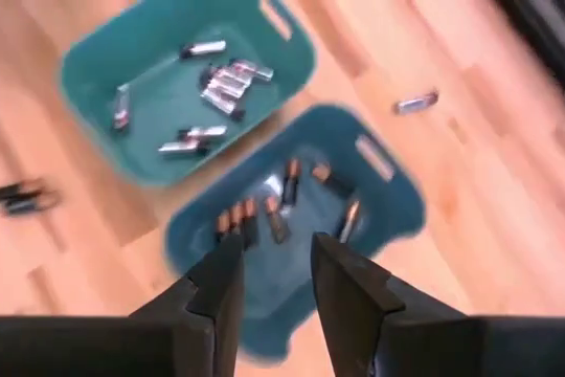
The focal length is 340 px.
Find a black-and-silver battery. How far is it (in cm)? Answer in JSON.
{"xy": [243, 66], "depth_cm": 36.3}
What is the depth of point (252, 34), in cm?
36.4
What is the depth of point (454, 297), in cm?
36.3
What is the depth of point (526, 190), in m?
0.390
